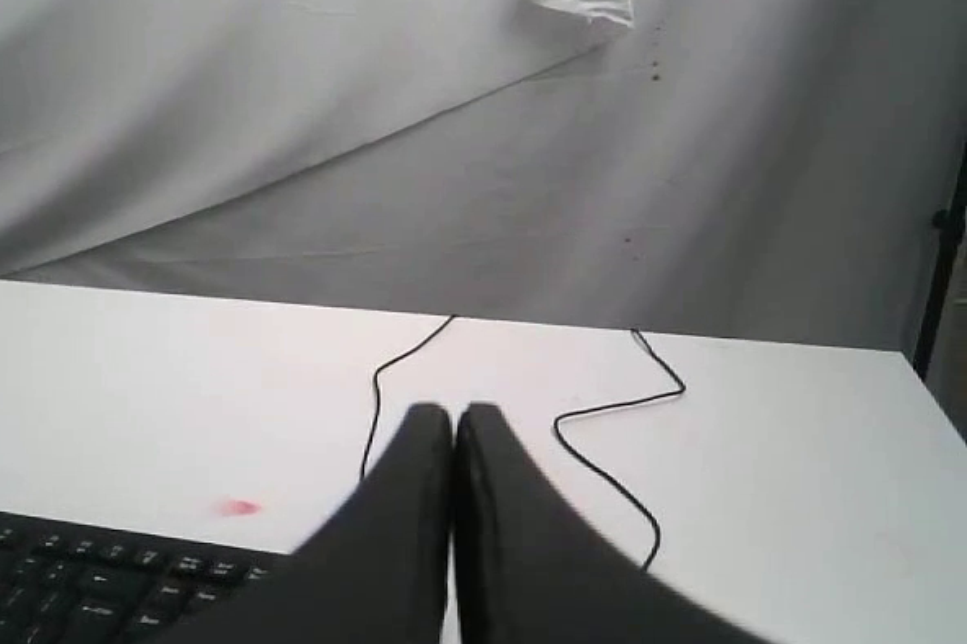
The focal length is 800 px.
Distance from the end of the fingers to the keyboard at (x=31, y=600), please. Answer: It measures 35.2 cm.
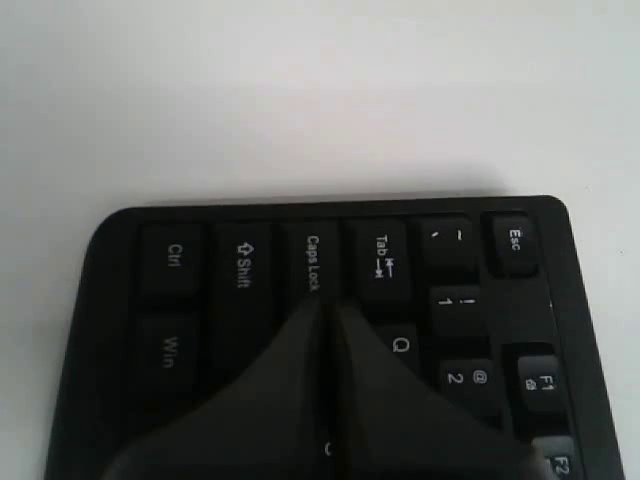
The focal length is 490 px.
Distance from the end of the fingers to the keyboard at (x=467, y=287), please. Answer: It measures 4.4 cm.
